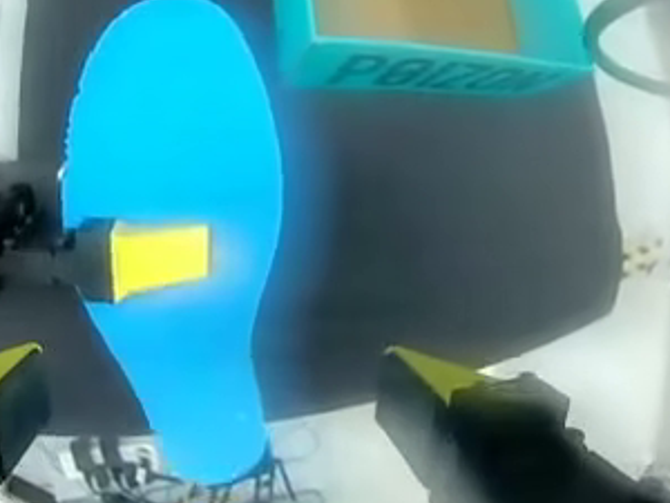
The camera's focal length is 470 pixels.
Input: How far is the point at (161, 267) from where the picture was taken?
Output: About 6.5in
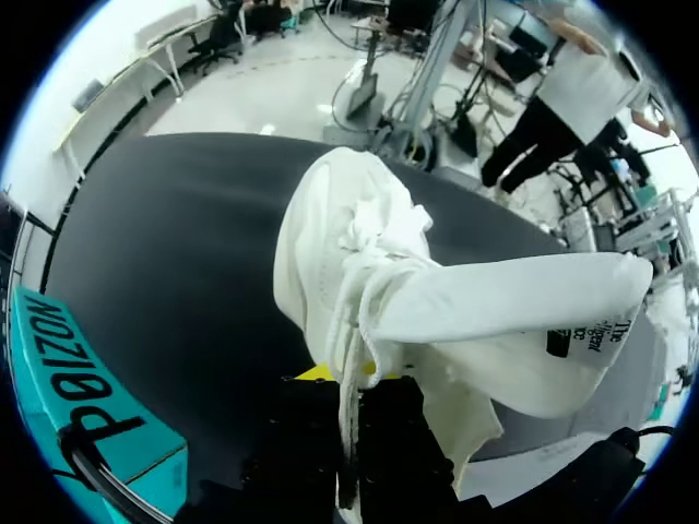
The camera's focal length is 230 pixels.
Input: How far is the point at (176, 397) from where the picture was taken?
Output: About 6.8in
